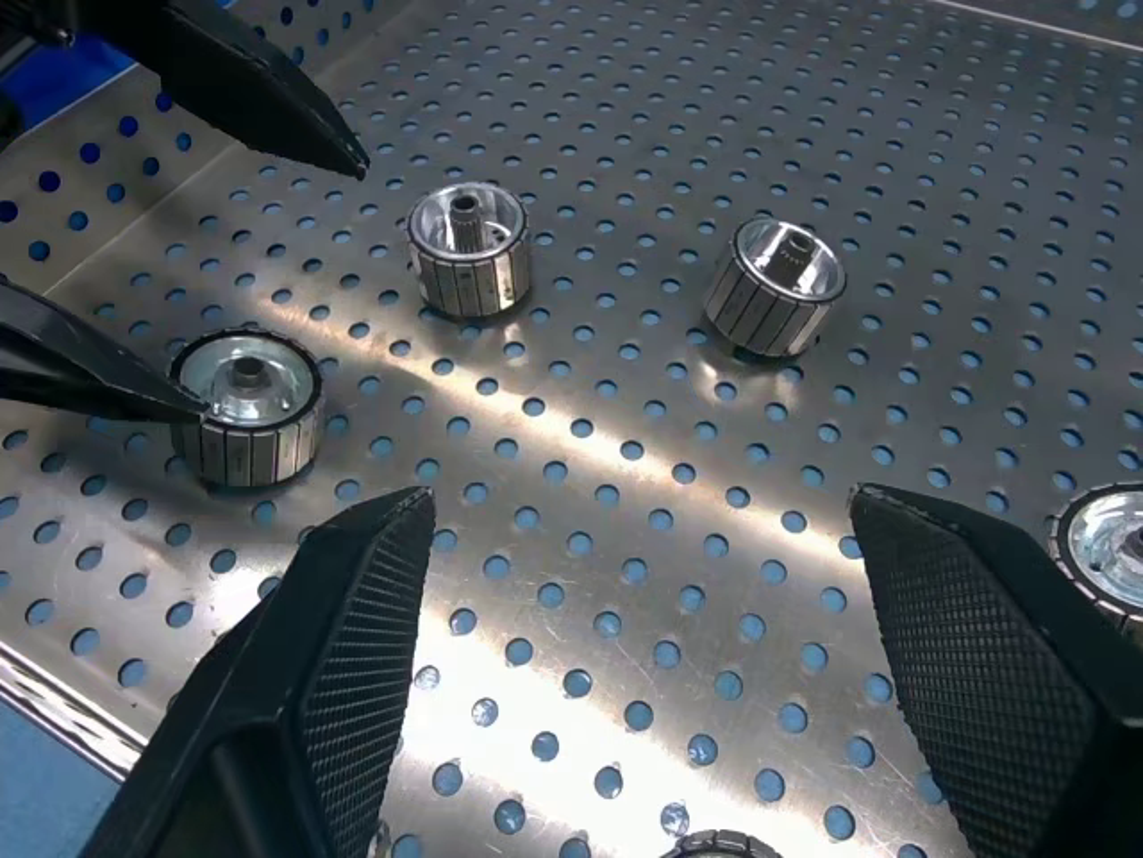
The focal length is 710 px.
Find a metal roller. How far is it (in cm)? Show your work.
Position in the image: (779, 281)
Edge pixels: (742, 347), (805, 230)
Size in pixels = sqrt((805 - 742)^2 + (347 - 230)^2) = 133 px
True size: about 3.8 cm
Depth = focal length * true size / size in pixels = 710 * 3.8 / 133 = 20.3 cm
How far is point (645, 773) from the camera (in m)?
0.155
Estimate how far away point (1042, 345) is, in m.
0.224
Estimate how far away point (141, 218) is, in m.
0.242
